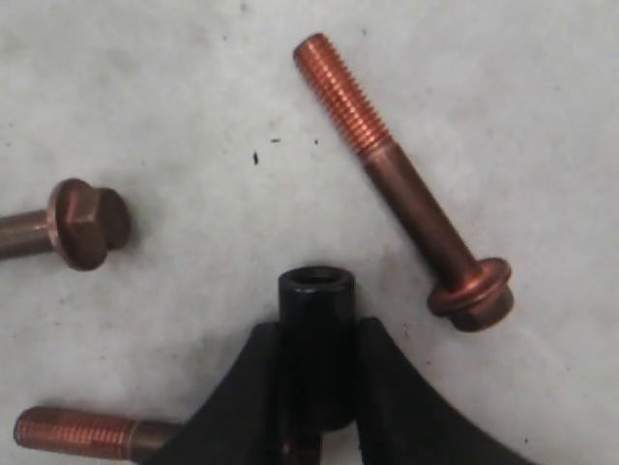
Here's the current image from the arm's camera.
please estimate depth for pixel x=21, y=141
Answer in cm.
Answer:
Approximately 11.2 cm.
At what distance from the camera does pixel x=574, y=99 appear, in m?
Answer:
I'd say 0.117 m.
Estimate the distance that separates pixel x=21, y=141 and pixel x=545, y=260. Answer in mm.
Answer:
They're about 132 mm apart.
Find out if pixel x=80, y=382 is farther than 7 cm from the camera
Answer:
Yes.
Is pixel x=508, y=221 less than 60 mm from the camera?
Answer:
No.
